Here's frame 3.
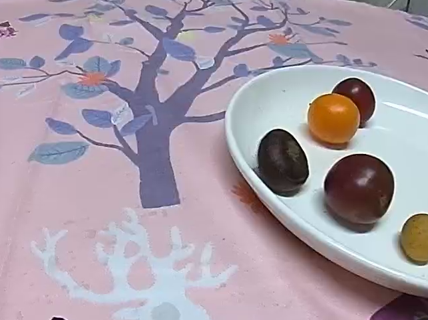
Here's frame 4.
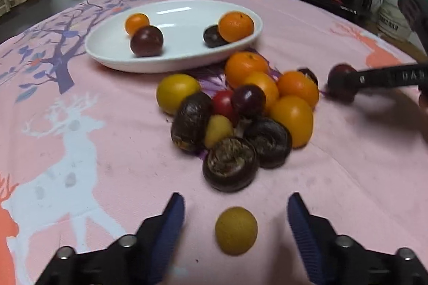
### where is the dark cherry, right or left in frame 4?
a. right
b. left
b

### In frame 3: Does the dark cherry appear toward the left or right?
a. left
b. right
b

